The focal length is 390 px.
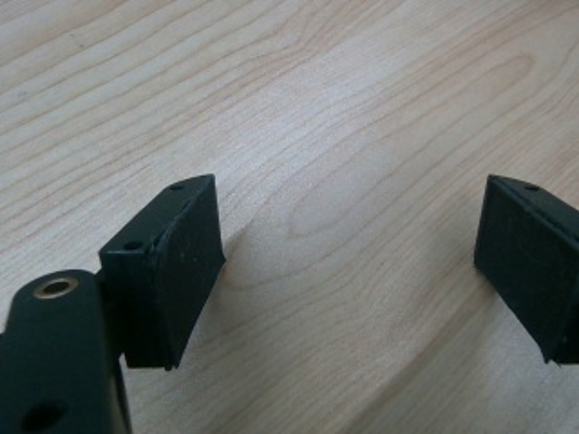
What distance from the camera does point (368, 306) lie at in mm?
97

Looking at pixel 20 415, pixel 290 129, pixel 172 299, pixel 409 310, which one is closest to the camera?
pixel 20 415

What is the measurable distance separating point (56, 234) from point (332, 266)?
2.94 inches

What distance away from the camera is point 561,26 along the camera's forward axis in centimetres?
13.4

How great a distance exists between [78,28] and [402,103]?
4.60 inches

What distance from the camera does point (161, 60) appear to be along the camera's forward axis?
13.7cm

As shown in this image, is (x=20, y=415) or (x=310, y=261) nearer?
(x=20, y=415)

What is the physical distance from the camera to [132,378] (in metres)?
0.09

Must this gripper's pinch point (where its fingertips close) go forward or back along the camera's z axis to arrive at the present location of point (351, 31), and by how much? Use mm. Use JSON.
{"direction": "forward", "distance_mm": 31}

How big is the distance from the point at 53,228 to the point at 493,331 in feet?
0.39

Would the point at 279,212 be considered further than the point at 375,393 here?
Yes

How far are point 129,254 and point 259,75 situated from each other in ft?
0.28

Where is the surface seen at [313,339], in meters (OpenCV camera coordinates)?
(0.006, 0.030, 0.095)

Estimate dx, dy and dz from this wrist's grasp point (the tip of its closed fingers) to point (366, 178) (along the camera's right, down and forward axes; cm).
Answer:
(0.7, -0.7, 0.6)

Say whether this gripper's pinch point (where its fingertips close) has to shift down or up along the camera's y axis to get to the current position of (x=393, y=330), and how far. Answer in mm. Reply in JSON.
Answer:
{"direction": "down", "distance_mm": 32}

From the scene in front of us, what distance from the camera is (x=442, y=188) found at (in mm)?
110

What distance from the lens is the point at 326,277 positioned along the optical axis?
0.333 feet

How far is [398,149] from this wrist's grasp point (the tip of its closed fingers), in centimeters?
2.6

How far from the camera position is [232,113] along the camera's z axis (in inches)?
4.95

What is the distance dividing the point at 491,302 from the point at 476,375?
0.060 ft

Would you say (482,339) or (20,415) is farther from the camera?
(482,339)

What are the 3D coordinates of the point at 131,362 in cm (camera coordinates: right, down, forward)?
(-2.9, 2.7, 7.5)

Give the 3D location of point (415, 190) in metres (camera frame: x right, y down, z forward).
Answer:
(0.036, -0.008, 0.110)

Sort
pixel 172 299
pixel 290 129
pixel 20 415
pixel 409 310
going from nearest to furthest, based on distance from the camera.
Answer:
pixel 20 415 → pixel 172 299 → pixel 409 310 → pixel 290 129

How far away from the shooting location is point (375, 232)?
106 millimetres

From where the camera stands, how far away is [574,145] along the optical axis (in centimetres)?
11.3

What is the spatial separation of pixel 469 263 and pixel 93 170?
0.11 meters
